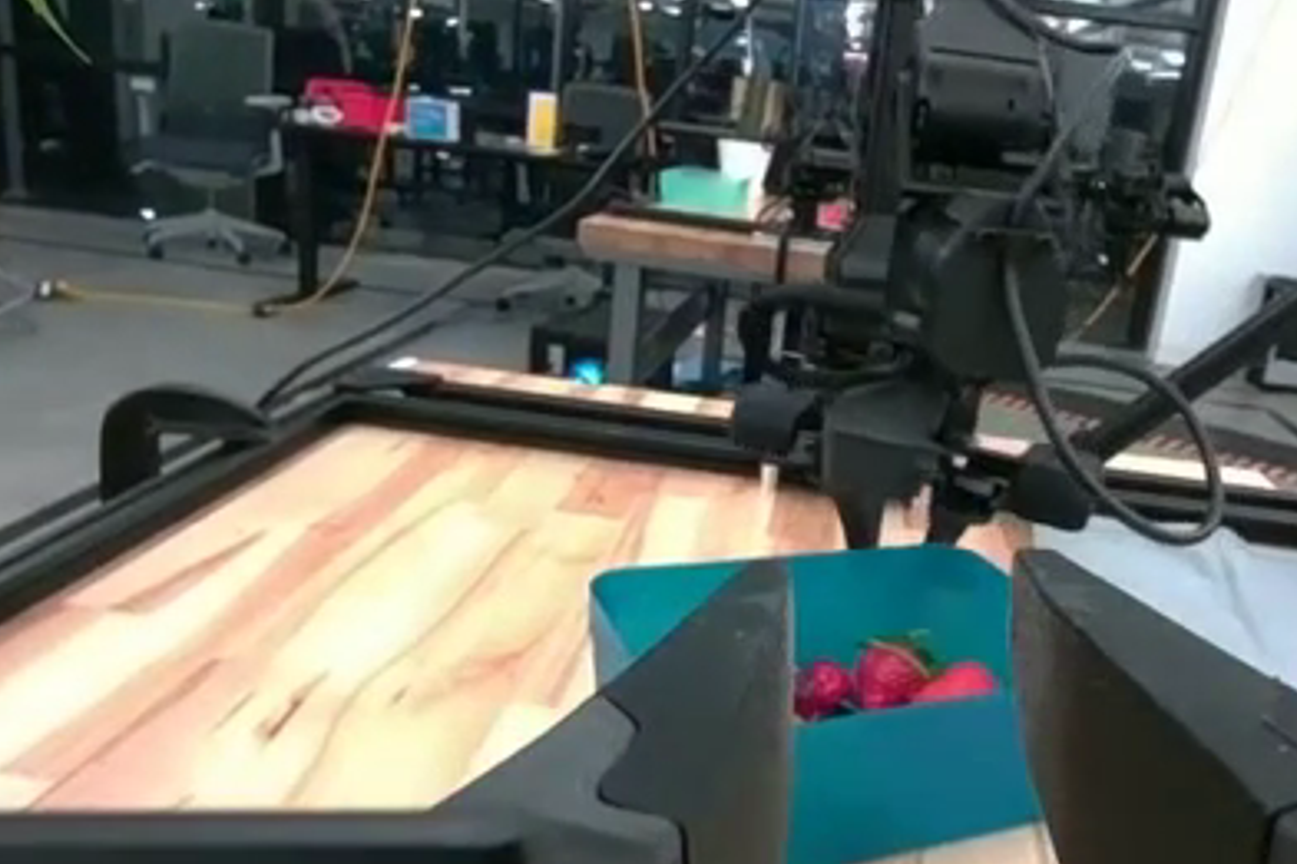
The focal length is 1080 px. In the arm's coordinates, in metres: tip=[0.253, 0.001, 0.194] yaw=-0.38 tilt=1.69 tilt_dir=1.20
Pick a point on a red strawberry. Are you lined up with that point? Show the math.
Red strawberry: pixel (822, 683)
Spot straight below the gripper: below the image
Error right in the image ≈ 0.024 m
Error up in the image ≈ 0.329 m
Image right, in the arm's axes = (cos(yaw), sin(yaw)) = (cos(-0.38), sin(-0.38)) = (0.929, -0.371)
Image up, in the arm's axes = (-sin(yaw), cos(yaw)) = (0.371, 0.929)
Move = error right · image right + error up · image up = 0.024 · (0.929, -0.371) + 0.329 · (0.371, 0.929) = (0.144, 0.297) m
New position = tip + move = (0.253, 0.001) + (0.144, 0.297) = (0.397, 0.298) m
Distance to move = √(0.144² + 0.297²) = 0.330 m
Lined up (within 0.02 m)? 0.330 ≥ 0.02, so no
